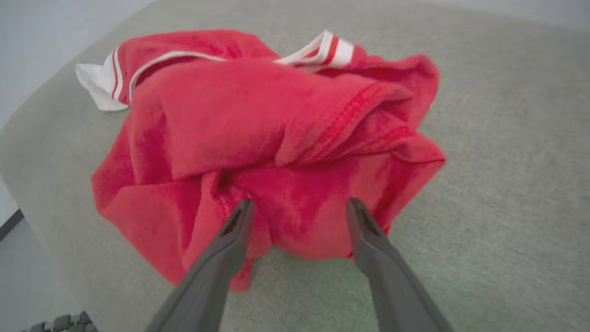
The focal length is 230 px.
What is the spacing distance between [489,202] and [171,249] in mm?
189

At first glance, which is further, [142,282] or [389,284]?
[142,282]

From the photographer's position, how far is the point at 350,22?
0.268 metres

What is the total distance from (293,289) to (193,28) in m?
0.355

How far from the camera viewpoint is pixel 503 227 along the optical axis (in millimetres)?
130

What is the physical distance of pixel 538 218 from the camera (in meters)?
0.128

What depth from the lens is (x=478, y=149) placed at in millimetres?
156

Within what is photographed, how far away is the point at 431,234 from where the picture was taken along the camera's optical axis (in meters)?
0.136

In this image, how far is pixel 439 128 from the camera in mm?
168

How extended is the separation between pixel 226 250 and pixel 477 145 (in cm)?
17.5

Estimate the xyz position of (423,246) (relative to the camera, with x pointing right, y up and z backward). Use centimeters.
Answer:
(7.6, -4.8, -13.3)

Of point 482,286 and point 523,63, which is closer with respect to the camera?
point 482,286

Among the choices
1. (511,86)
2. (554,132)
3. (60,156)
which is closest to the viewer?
(554,132)

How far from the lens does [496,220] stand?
13.2 centimetres

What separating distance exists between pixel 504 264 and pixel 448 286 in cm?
3.4

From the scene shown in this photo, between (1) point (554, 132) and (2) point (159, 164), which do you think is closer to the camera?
(2) point (159, 164)

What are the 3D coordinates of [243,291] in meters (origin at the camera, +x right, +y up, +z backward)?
(-0.032, -0.079, -0.143)

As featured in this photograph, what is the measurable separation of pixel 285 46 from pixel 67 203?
269 millimetres

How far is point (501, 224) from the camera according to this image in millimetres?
131

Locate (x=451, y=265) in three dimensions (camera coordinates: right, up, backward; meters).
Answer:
(0.088, -0.056, -0.127)

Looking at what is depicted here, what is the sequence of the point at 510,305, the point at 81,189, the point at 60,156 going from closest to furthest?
the point at 510,305, the point at 81,189, the point at 60,156

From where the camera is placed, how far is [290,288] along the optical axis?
13.8 cm

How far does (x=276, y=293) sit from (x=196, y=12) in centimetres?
41.4
